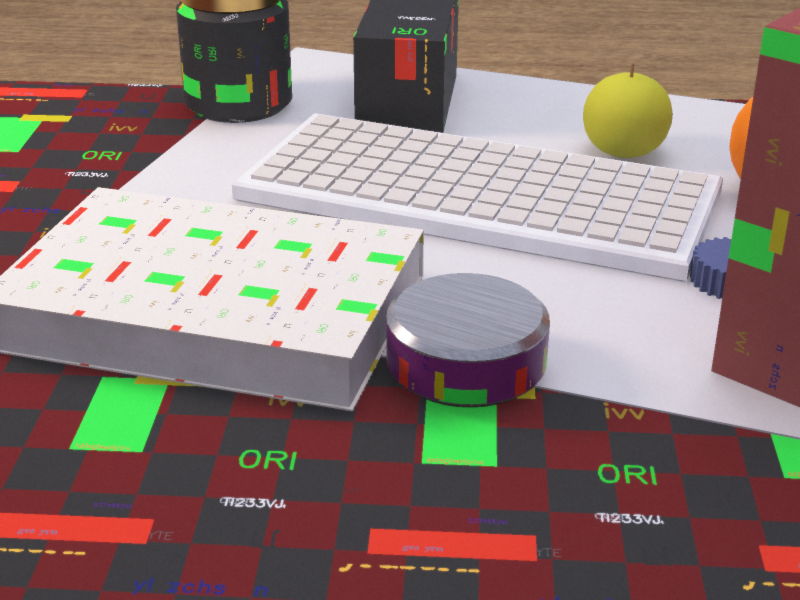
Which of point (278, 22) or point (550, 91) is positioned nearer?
point (278, 22)

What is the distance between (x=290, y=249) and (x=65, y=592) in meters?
0.255

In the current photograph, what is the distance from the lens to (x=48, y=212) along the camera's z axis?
0.838 metres

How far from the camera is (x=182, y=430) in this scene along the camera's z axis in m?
0.633

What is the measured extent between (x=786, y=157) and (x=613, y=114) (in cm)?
28.7

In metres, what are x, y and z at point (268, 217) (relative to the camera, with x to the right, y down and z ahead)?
(-0.078, -0.049, 0.760)

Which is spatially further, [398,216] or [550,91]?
[550,91]

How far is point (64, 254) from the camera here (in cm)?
71.9

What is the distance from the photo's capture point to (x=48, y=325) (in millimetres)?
674

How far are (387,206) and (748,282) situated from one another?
257 mm

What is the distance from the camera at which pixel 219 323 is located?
25.85 inches

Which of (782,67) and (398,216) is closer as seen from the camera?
(782,67)

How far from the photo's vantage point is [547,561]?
55.3 cm

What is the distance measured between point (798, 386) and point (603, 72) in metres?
2.275

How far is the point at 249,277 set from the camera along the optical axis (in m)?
0.698

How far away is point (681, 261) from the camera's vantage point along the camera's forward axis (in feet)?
2.473

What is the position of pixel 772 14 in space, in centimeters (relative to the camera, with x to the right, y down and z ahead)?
(93.0, -71.3, 319.2)
